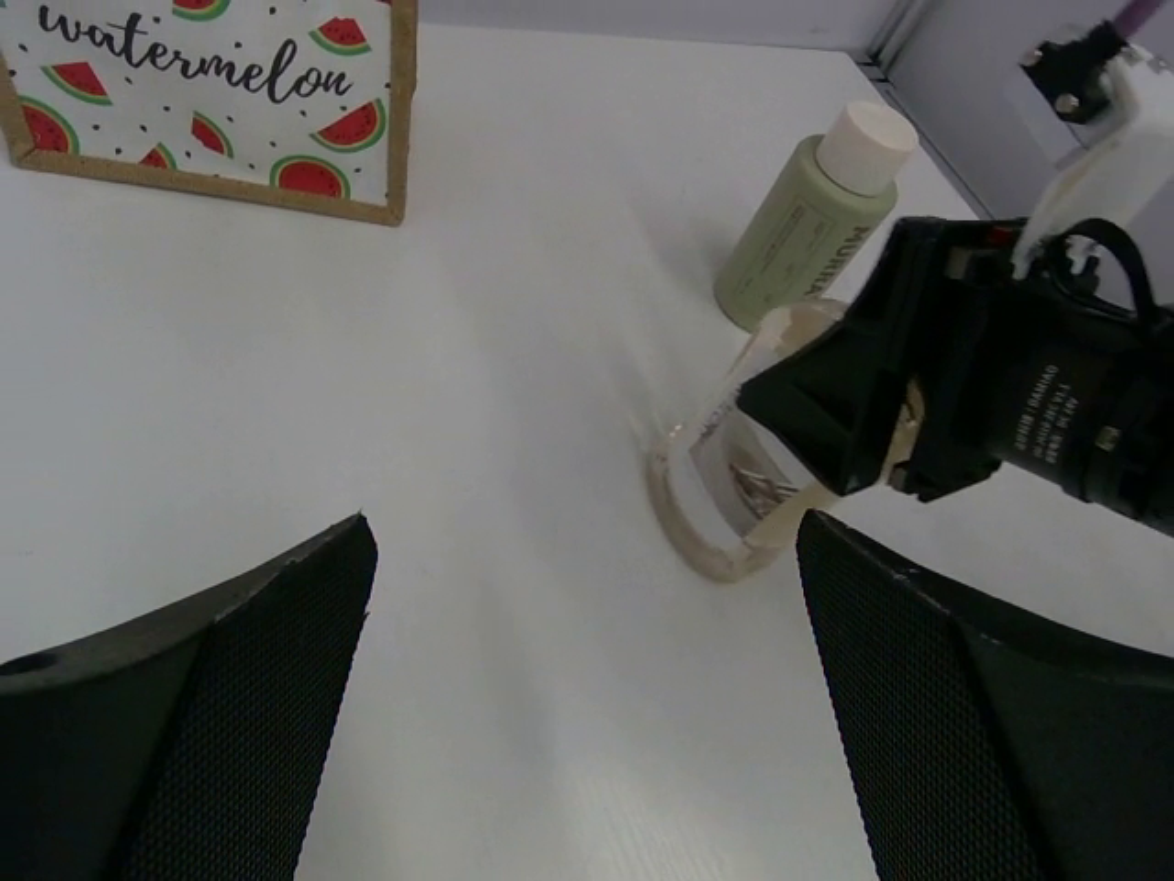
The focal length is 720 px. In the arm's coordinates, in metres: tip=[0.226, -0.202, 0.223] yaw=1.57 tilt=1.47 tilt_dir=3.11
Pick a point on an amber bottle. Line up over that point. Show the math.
Amber bottle: pixel (730, 505)
Spot straight below the gripper: (459, 735)
Gap right in the picture ≈ 0.114 m
Gap up in the picture ≈ 0.099 m
Picture right, in the arm's axes = (cos(yaw), sin(yaw)) = (cos(1.57), sin(1.57)) = (0.001, 1.000)
Picture up, in the arm's axes = (-sin(yaw), cos(yaw)) = (-1.000, 0.001)
Move = gap right · picture right + gap up · picture up = 0.114 · (0.001, 1.000) + 0.099 · (-1.000, 0.001) = (-0.099, 0.114) m
Target = tip + move = (0.226, -0.202) + (-0.099, 0.114) = (0.127, -0.088) m
Distance to move = √((-0.099)² + 0.114²) = 0.151 m
Lined up before moving (within 0.02 m)? 0.151 ≥ 0.02, so no
